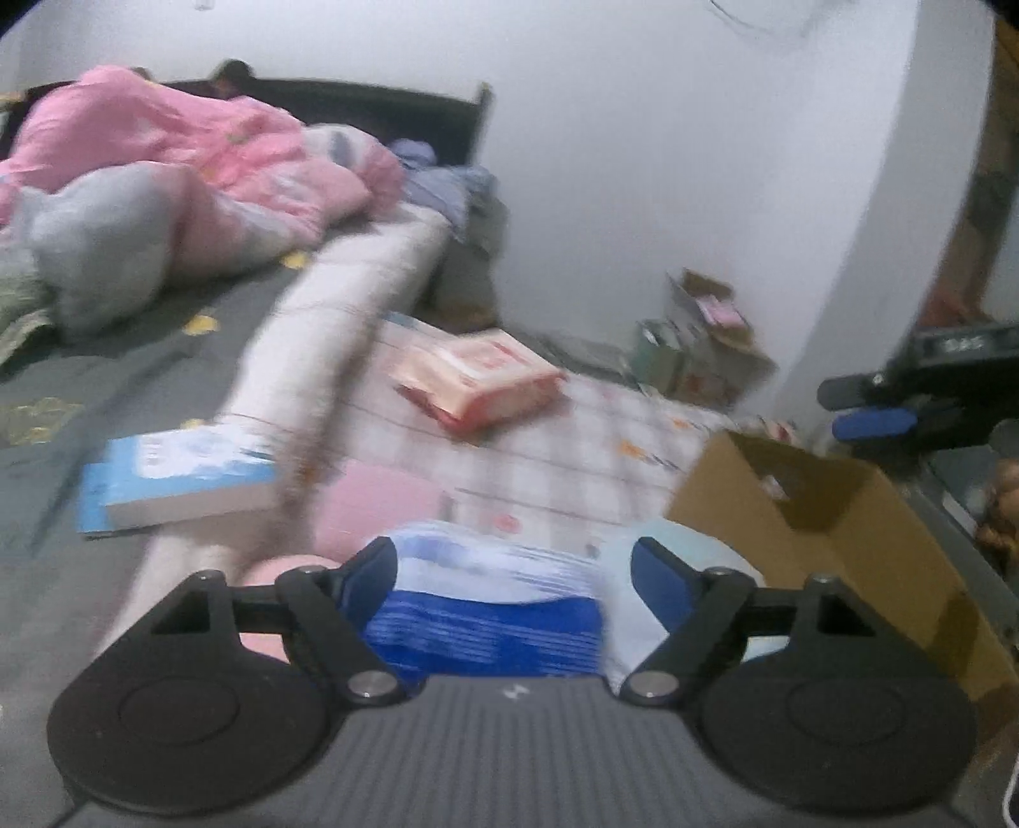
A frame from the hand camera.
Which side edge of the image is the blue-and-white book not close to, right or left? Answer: Right
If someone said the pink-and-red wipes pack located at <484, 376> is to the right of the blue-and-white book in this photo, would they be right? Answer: Yes
